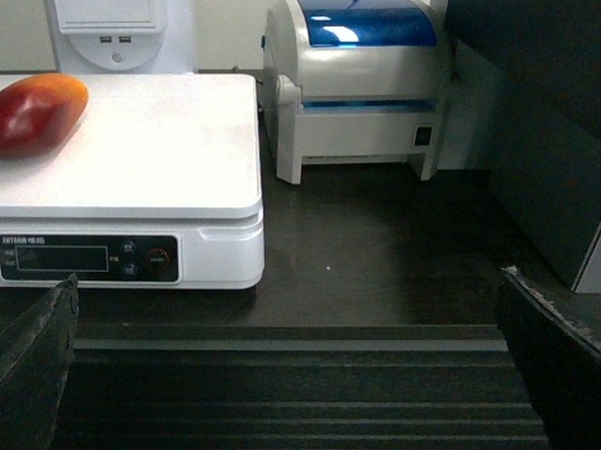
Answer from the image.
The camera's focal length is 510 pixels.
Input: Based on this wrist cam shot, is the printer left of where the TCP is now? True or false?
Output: false
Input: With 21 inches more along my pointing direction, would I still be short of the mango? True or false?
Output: false
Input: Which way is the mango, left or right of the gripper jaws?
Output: left
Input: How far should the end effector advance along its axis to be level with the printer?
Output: 15.8 inches
